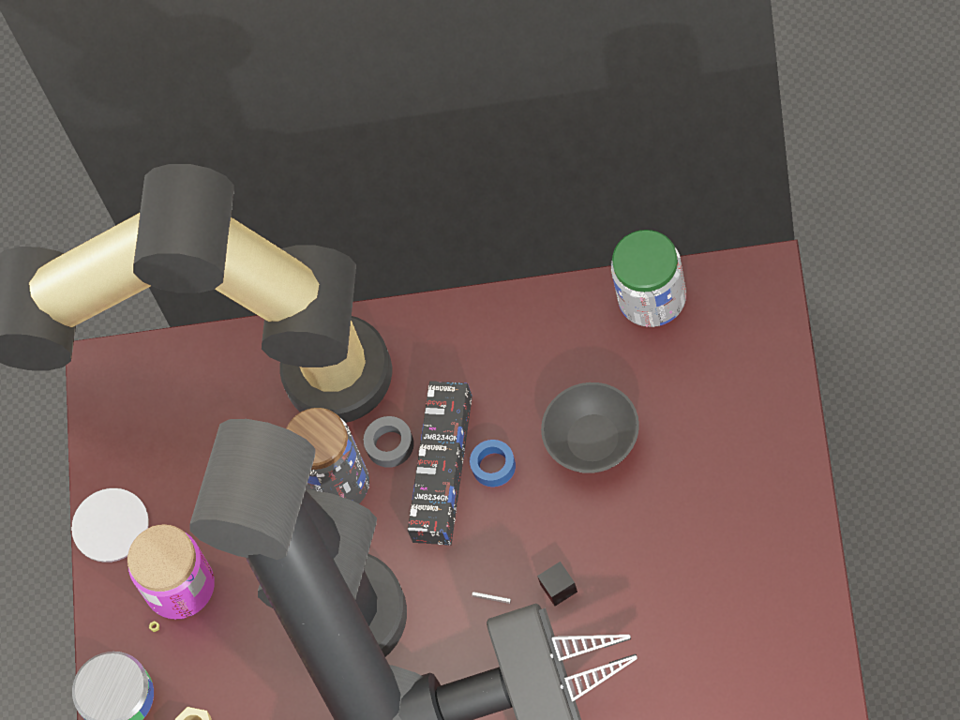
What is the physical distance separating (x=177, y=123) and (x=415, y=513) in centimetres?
68.5

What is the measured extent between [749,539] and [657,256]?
0.328 metres

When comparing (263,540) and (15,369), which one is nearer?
(263,540)

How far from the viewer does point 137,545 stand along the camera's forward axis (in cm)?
336.5

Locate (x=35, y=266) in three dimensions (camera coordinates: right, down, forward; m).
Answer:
(-0.473, -0.099, 3.286)

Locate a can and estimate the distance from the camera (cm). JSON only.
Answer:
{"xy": [112, 688], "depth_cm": 336.7}

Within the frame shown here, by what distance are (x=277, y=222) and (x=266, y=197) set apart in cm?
7.2

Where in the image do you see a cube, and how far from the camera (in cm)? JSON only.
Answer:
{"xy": [557, 583], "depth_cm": 335.3}

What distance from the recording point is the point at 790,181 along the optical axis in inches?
177.05

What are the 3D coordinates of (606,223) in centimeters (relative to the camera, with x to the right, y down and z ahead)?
(16.9, -18.3, 414.9)

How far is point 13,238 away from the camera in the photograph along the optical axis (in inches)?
182.51

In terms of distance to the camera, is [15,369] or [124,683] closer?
[124,683]

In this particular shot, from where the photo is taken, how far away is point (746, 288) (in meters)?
3.501

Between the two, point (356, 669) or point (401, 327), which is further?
point (401, 327)

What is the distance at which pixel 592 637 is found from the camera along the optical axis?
10.667ft

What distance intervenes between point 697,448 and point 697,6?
1.871 feet

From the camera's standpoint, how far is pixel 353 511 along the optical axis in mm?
3214

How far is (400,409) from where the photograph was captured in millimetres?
3498

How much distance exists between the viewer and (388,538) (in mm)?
3434
